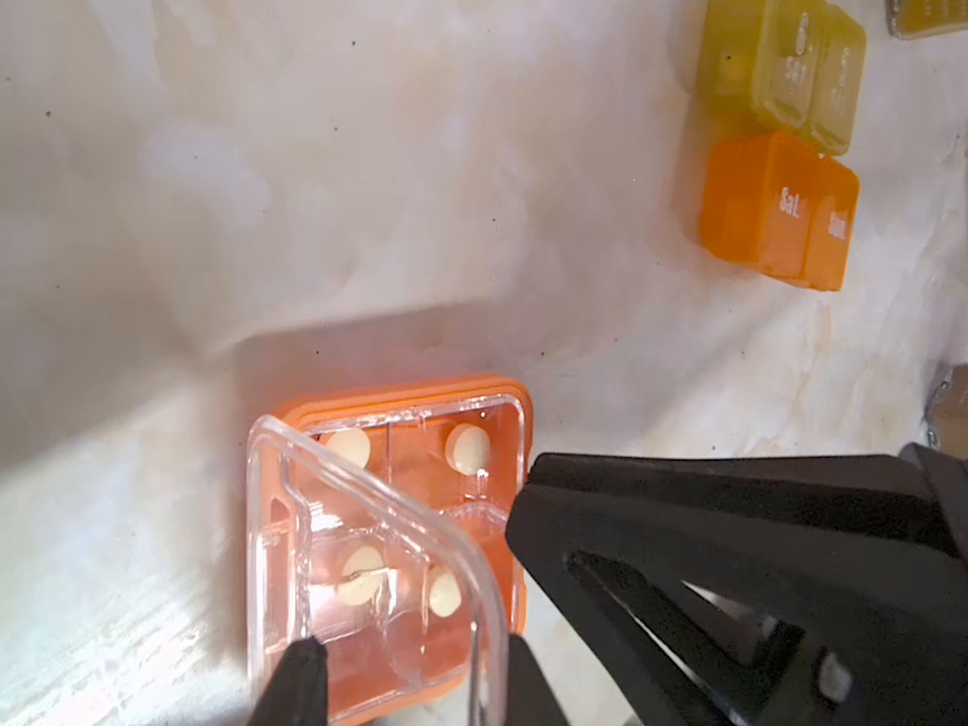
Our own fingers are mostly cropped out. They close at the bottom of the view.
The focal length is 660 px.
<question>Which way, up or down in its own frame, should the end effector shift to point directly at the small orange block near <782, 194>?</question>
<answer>Up.</answer>
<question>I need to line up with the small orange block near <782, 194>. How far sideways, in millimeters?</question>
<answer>Right by 124 millimeters.</answer>
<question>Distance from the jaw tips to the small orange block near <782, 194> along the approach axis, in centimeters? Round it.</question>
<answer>14 centimeters.</answer>
